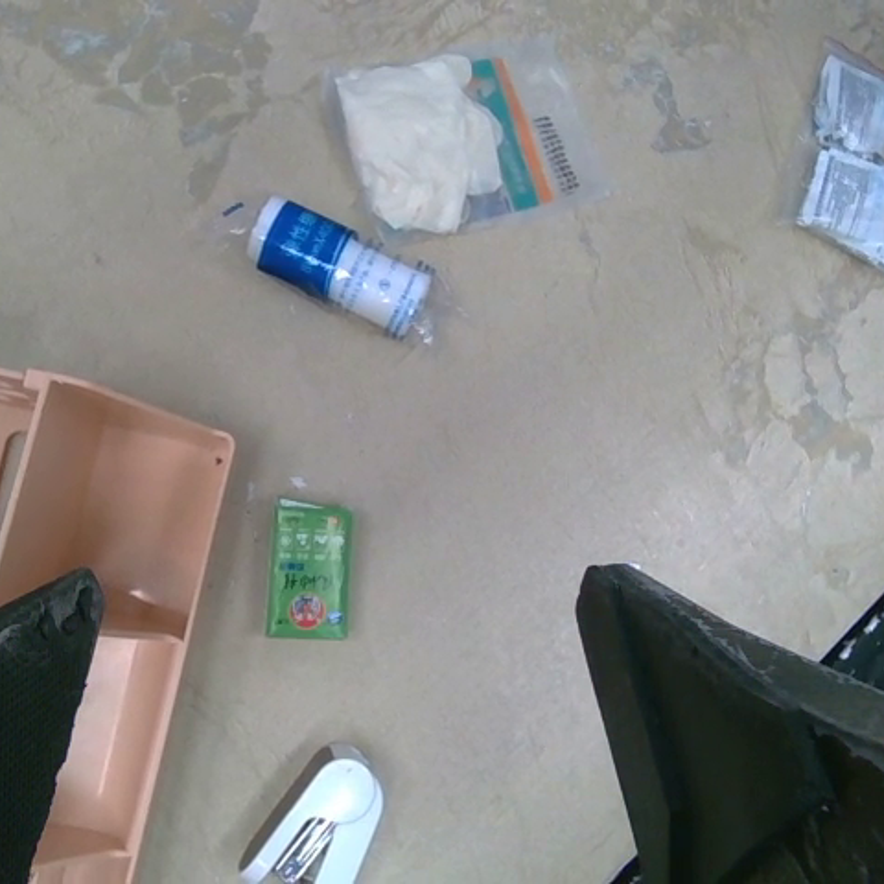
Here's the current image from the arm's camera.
(1) The green packet: nearer than 20 inches to the end effector's fingertips? Reply YES or NO.
Solution: YES
(2) The orange tray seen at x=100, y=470: nearer than 5 inches to the end effector's fingertips? Reply YES or NO.
Solution: NO
